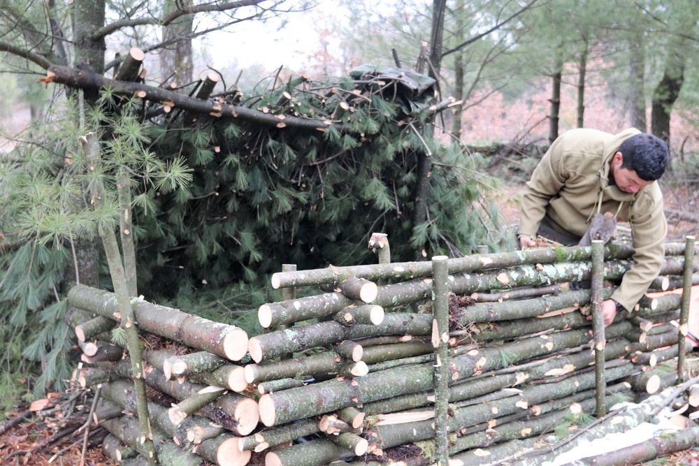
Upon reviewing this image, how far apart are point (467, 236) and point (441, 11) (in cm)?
250

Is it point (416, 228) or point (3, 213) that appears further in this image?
point (416, 228)

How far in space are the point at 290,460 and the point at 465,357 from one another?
1.22 m

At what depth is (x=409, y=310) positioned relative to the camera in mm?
5176

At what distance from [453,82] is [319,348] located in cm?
826

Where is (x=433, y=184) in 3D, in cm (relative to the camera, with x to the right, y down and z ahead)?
(82, -48, 555)

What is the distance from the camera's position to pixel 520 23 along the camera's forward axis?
888 cm

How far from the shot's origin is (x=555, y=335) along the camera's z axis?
3.87 meters

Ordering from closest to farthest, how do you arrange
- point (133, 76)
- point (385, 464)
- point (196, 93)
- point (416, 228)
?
point (385, 464)
point (133, 76)
point (196, 93)
point (416, 228)

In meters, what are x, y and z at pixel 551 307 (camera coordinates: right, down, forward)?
(1.33, 0.49, 3.72)

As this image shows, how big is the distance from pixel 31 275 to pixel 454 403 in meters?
3.03

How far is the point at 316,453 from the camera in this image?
2.81 m

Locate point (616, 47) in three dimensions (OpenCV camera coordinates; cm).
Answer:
(473, -327, 1003)

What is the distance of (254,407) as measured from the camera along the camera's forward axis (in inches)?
103

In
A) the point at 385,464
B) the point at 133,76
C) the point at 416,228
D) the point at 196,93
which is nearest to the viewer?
the point at 385,464

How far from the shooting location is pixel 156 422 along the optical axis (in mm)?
3191

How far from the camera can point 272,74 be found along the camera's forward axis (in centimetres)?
503

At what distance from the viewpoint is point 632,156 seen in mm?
3475

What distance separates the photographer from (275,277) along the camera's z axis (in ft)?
8.86

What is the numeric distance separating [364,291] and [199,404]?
0.94 m

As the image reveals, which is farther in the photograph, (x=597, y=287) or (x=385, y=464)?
(x=597, y=287)

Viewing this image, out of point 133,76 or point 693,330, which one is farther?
point 693,330

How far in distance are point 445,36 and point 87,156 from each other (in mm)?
7146
